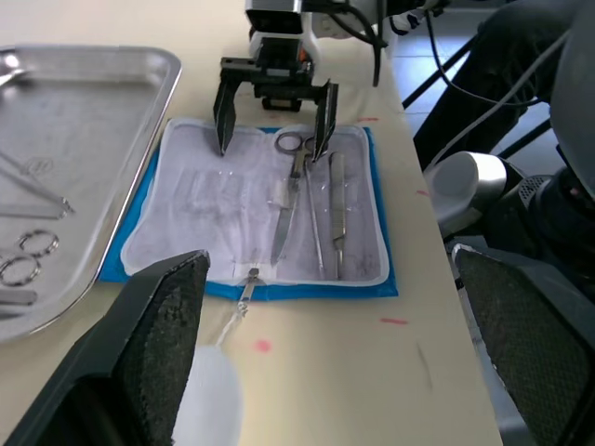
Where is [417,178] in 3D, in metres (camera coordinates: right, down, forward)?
(0.097, -0.035, 0.297)

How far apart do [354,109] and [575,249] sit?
0.242 m

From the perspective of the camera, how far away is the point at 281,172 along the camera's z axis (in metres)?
0.297

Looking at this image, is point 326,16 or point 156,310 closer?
point 156,310

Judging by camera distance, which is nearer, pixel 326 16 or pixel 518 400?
pixel 518 400

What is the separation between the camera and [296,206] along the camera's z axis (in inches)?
10.74

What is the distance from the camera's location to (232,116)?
1.052 ft

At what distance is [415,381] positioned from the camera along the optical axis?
0.208 metres

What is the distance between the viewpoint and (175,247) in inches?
9.66

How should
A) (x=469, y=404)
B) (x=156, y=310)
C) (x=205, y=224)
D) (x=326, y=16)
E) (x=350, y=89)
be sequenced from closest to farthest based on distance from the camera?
(x=156, y=310), (x=469, y=404), (x=205, y=224), (x=326, y=16), (x=350, y=89)

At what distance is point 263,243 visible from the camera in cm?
25.2

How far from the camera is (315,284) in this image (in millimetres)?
232

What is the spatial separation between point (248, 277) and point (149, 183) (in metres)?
0.117

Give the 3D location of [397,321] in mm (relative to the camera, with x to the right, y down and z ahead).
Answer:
(62, 62, 227)

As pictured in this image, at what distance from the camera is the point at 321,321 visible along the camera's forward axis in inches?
8.89

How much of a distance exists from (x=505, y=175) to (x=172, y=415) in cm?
48.4

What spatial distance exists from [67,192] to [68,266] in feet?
0.243

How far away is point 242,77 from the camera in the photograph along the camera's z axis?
315 millimetres

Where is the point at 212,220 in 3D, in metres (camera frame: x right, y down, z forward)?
(-0.061, -0.001, 0.265)

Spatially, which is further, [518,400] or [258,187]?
[258,187]

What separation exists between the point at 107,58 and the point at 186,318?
1.319ft

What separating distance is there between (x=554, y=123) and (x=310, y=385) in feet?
0.867

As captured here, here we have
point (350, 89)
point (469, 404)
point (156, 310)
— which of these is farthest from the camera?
point (350, 89)
